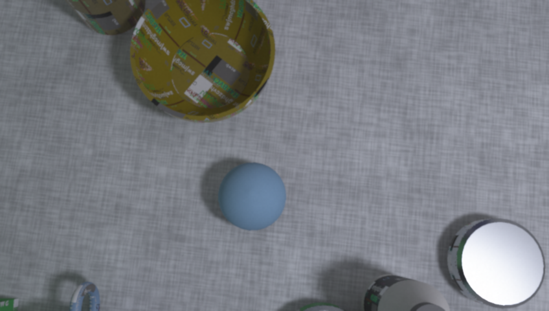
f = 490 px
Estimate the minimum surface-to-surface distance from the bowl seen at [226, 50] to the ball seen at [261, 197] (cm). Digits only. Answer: 4.7
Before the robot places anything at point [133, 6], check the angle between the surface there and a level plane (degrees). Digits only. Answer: 90
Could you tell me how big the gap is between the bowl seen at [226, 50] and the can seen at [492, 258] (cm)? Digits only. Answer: 24.1
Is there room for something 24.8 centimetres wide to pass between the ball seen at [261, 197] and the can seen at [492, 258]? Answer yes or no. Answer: No
